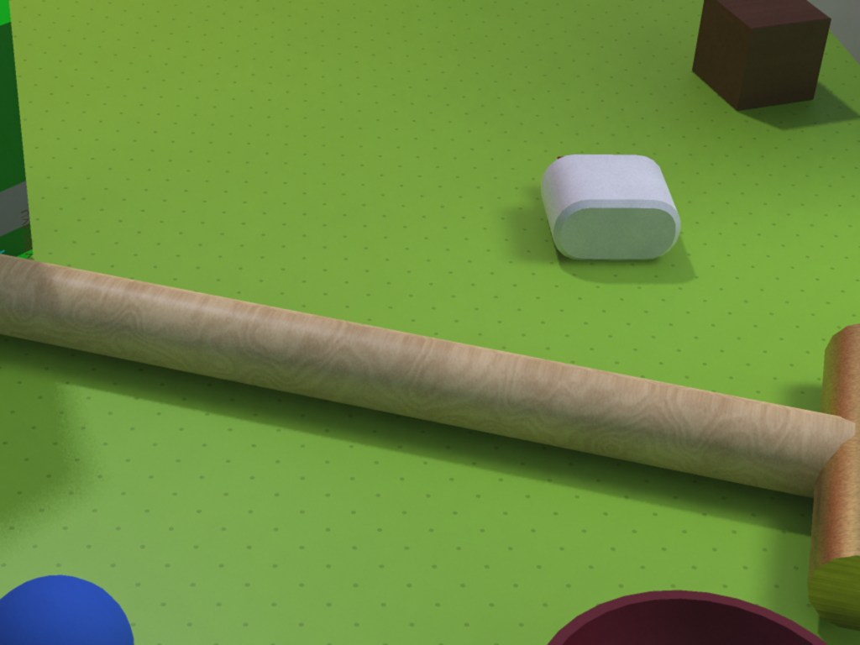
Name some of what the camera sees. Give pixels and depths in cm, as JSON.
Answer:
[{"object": "block", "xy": [761, 50], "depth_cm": 66.5}]

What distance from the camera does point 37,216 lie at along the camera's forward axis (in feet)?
1.904

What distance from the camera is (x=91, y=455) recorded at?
1.565 feet

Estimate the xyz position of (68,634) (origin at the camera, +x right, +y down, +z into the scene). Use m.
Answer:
(-0.083, 0.072, 0.374)

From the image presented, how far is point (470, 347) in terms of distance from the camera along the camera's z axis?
1.610ft

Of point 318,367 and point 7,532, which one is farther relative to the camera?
point 318,367

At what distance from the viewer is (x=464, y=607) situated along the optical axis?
0.436 meters

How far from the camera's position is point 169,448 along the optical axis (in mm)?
482

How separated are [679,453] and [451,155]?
20.2 cm

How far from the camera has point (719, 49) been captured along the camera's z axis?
683 mm

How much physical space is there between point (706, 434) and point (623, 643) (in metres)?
0.086

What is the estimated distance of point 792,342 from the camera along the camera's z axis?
21.49 inches

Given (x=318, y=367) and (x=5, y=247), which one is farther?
(x=5, y=247)

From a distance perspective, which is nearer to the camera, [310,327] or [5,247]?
[310,327]

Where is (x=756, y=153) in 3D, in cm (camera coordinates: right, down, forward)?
(13.1, -6.8, 65.1)

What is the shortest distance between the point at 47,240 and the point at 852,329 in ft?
0.900

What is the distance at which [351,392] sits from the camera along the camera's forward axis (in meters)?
0.490

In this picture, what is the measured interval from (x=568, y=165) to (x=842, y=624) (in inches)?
8.24
